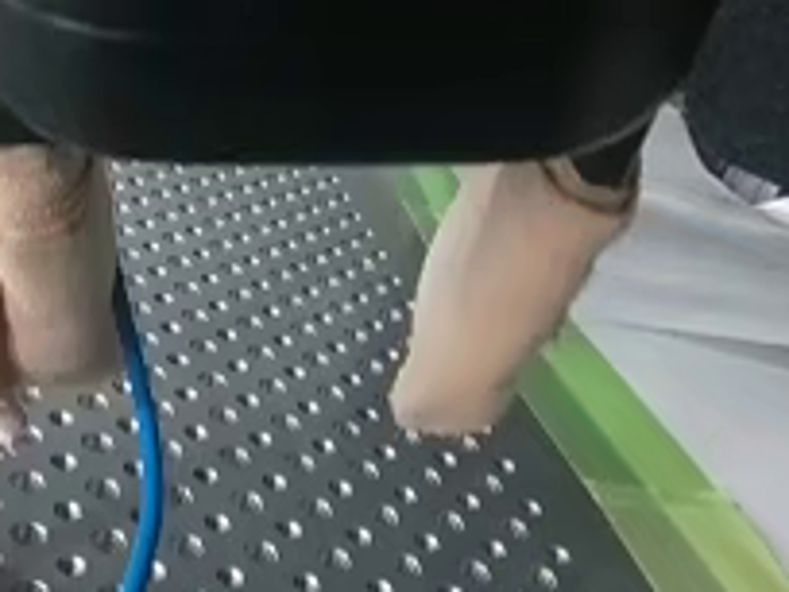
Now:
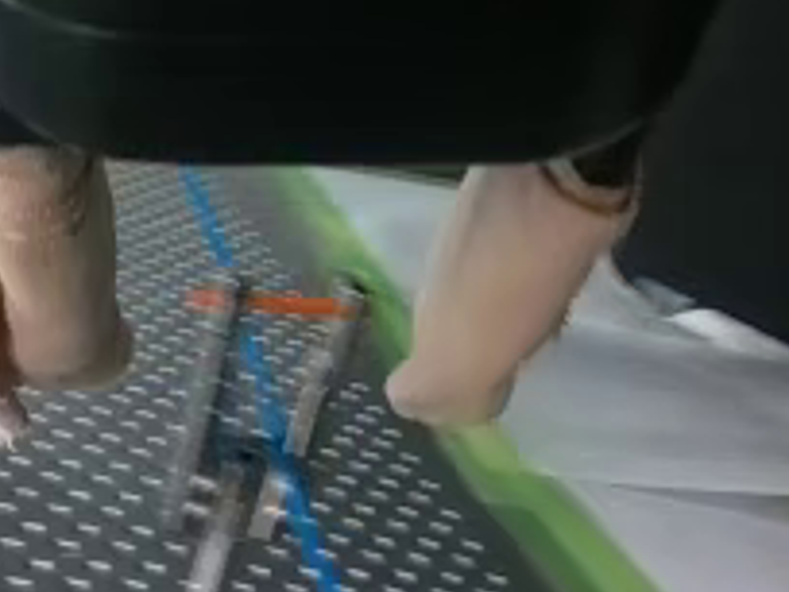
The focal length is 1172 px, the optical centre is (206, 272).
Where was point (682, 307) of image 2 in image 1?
[770, 196]
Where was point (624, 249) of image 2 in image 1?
[710, 136]
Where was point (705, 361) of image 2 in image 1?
[784, 242]
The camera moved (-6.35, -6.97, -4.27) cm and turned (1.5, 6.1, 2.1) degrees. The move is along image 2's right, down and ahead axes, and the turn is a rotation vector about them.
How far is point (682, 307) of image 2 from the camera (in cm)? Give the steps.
In image 1: (770, 196)
Lens distortion: small
With the camera's turn undone = (770, 196) rotated by (-1.5, -6.1, -2.1) degrees = (620, 212)
Shift in y = 212 - 307 = -95 px
Pixels from centre = 212 - 272 = -60 px
Depth = (focal length * move down - pixels from centre * move ahead) / shift = (1172 * (-6.97) - (-60) * (-4.27)) / (-95) = (-8168.84 - 256.2) / (-95) = -8425.04 / (-95) = 88.7 cm
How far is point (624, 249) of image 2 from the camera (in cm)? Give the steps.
In image 1: (710, 136)
Lens distortion: small
With the camera's turn undone = (710, 136) rotated by (-1.5, -6.1, -2.1) degrees = (562, 156)
Shift in y = 156 - 249 = -93 px
Pixels from centre = 156 - 272 = -116 px
Depth = (focal length * move down - pixels from centre * move ahead) / shift = (1172 * (-6.97) - (-116) * (-4.27)) / (-93) = (-8168.84 - 495.32) / (-93) = -8664.16 / (-93) = 93.2 cm
